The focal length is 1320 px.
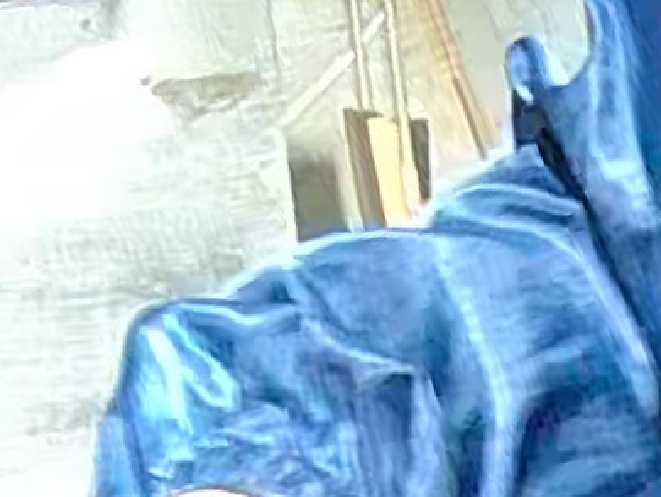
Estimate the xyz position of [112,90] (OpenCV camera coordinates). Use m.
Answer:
(-0.103, -0.075, 0.617)

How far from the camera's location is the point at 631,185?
1.007 feet

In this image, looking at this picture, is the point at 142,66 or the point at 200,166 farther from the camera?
the point at 142,66

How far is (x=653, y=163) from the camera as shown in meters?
0.306

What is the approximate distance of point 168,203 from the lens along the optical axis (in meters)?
0.554

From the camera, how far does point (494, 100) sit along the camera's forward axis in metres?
1.691

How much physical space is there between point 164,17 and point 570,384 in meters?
0.418

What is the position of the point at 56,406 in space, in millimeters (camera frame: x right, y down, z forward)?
(-99, 57, 481)

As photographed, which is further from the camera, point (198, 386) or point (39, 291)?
point (39, 291)

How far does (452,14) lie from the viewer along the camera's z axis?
179.6 centimetres

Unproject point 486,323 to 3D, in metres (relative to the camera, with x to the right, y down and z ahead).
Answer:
(0.035, 0.017, 0.296)

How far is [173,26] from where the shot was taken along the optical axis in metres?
0.659

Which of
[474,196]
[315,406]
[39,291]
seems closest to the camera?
[315,406]

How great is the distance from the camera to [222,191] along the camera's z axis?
1.823 feet

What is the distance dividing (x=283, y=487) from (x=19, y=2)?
17.29 inches

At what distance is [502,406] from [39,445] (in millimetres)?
231

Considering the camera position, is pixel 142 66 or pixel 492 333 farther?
pixel 142 66

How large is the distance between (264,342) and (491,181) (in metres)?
0.081

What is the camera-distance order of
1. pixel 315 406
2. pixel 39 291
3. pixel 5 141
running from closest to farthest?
pixel 315 406, pixel 39 291, pixel 5 141

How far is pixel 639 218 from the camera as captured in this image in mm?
305

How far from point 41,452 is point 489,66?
135.4 centimetres

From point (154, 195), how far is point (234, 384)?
0.266 metres

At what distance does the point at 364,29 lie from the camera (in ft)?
5.743
